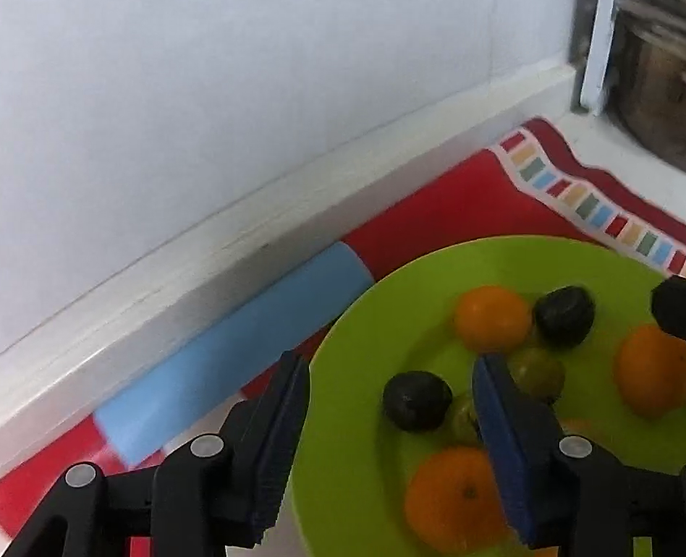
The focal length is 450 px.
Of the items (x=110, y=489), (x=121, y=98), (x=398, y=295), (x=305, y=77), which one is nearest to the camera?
(x=110, y=489)

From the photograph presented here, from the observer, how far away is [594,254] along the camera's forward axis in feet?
0.701

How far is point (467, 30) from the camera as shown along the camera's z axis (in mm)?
237

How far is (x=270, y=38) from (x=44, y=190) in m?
0.110

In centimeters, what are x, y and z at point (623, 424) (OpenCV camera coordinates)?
(12.3, 6.8, 16.3)

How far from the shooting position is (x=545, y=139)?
0.294 meters

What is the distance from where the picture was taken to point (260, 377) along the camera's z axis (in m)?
0.204

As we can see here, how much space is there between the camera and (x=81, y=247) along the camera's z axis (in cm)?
16.2

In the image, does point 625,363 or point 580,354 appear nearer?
point 625,363

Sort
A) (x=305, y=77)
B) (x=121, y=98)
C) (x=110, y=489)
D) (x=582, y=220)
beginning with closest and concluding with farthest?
1. (x=110, y=489)
2. (x=121, y=98)
3. (x=305, y=77)
4. (x=582, y=220)

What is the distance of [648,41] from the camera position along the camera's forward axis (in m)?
0.249

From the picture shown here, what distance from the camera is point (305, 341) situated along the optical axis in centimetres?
21.4

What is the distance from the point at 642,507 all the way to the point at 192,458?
0.280 feet

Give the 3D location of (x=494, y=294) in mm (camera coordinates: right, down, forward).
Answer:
(66, 7, 188)

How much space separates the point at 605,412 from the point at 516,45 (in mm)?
259

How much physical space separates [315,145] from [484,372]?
15.3cm

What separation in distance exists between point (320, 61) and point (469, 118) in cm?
12.6

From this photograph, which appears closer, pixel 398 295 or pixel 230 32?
pixel 230 32

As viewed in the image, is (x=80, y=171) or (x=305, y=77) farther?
(x=305, y=77)

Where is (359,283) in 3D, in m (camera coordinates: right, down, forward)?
(0.008, 0.002, 0.226)

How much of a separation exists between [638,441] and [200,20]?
0.253 metres

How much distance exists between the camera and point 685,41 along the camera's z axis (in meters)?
0.219

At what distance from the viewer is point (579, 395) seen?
17.7 cm
